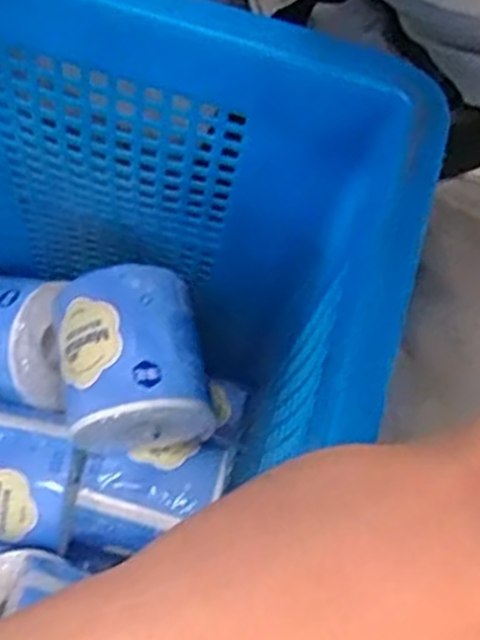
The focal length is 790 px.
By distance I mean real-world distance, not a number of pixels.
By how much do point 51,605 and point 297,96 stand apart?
9.96 inches

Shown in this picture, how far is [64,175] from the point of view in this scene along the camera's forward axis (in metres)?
0.481

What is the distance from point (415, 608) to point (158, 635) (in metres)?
0.073

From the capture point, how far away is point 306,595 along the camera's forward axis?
0.223 meters

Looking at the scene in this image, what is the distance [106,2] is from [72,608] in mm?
265

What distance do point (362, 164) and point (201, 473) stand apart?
0.298 m

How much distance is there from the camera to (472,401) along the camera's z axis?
0.442m

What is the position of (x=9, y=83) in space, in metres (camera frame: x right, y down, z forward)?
(-0.122, -0.125, 0.414)

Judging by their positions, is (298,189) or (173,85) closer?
(173,85)

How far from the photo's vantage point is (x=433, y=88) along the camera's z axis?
0.350 m

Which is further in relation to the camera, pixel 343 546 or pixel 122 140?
pixel 122 140

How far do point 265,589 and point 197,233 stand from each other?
320mm

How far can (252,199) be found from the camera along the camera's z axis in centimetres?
46.0

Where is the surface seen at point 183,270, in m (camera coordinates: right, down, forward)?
(-0.041, -0.036, 0.570)

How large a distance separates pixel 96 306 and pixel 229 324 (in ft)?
0.484

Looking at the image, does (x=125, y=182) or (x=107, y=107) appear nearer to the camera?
(x=107, y=107)

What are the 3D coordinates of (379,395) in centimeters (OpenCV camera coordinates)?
(5.3, 2.9, 30.9)

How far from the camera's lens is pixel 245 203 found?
1.528ft

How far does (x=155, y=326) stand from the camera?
538 mm

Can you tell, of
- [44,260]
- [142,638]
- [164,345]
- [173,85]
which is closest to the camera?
[142,638]

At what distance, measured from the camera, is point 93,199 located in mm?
501

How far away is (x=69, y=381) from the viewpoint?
21.20 inches

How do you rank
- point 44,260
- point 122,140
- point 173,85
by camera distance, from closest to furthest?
point 173,85 → point 122,140 → point 44,260
